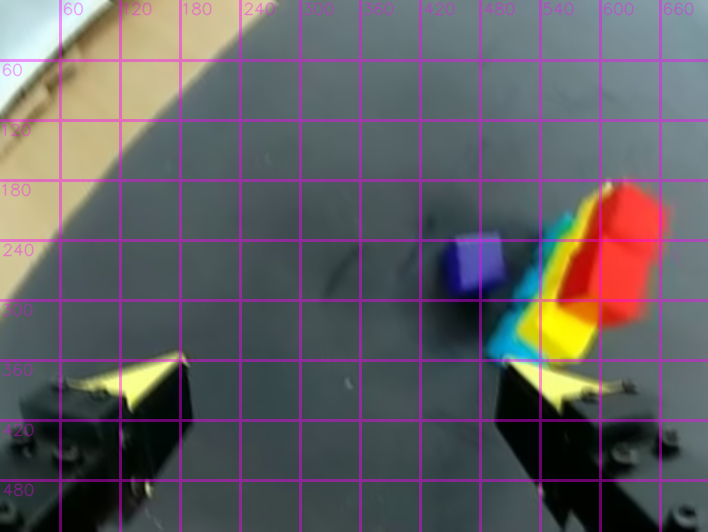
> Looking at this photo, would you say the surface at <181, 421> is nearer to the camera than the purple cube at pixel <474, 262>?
Yes.
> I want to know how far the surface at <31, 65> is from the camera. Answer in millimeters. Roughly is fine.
922mm.
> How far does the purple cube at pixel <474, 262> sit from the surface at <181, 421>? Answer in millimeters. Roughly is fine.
193mm.
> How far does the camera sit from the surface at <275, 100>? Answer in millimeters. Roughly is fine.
299mm.
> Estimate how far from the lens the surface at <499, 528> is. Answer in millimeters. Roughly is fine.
242mm.
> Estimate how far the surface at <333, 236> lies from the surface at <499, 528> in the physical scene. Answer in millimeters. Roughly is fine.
236mm.
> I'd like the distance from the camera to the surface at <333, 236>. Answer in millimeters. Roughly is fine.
280mm.
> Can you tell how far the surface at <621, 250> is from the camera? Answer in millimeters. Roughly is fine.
162mm.
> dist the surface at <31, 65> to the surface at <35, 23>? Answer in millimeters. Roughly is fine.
191mm.
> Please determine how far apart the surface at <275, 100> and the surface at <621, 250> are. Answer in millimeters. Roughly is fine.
254mm.
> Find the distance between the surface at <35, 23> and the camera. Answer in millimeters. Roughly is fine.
938mm.
